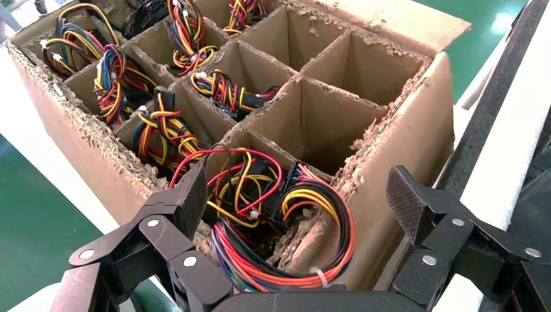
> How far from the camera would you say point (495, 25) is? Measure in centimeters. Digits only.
161.3
